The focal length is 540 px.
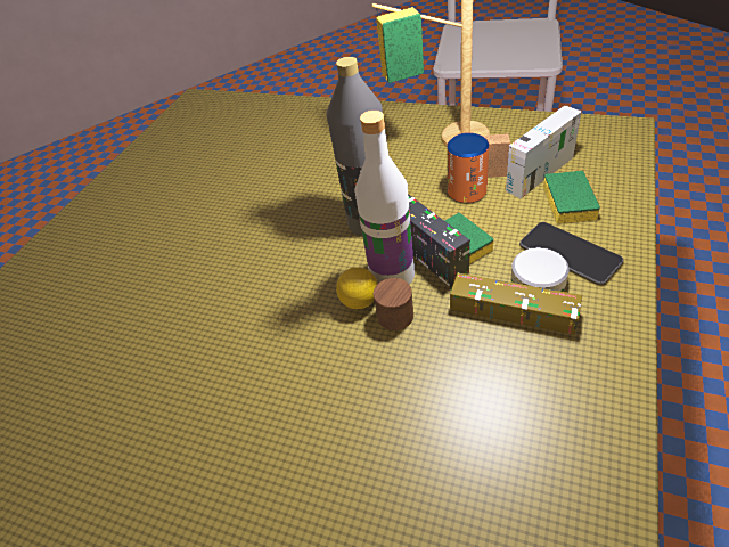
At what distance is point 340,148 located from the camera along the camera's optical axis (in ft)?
2.84

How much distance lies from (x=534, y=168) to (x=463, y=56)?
25.5cm

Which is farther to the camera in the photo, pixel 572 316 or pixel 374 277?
pixel 374 277

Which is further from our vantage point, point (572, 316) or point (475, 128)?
point (475, 128)

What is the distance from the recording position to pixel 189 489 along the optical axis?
27.77 inches

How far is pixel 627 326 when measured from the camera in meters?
0.79

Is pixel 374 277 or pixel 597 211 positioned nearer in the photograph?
pixel 374 277

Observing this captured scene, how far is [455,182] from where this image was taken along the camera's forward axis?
3.265 ft

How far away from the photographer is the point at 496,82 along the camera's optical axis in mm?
2719

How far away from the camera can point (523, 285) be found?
820 mm

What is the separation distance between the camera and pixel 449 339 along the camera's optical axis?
81.6 centimetres

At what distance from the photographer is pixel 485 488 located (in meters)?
0.66

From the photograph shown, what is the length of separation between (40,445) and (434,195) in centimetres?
76.7

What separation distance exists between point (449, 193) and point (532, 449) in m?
0.51

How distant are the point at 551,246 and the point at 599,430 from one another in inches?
12.84

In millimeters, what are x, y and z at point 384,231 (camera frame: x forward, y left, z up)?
(797, -29, 61)

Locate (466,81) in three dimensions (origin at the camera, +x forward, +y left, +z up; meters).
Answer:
(1.062, -0.199, 0.375)
